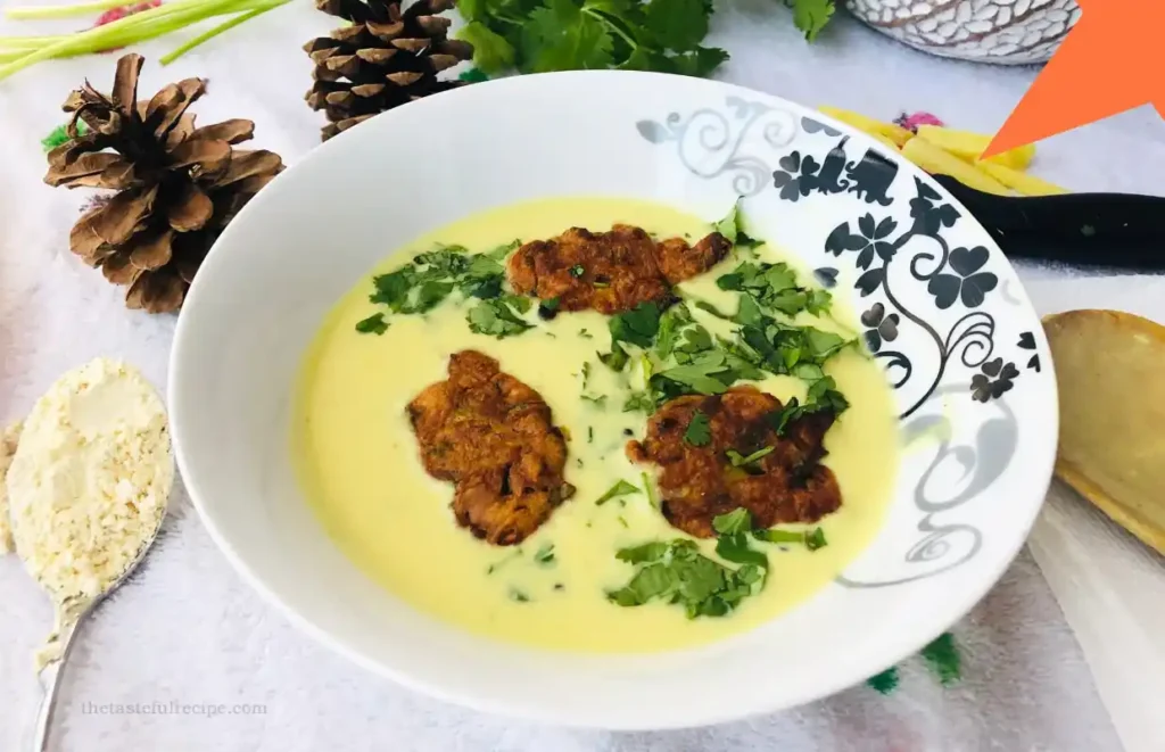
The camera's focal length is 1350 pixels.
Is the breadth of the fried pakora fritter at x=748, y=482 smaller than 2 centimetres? No.
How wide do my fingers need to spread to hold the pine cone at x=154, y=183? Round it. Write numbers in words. Seven centimetres.
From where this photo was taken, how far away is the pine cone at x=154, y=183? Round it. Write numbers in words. Thirty-seven centimetres.
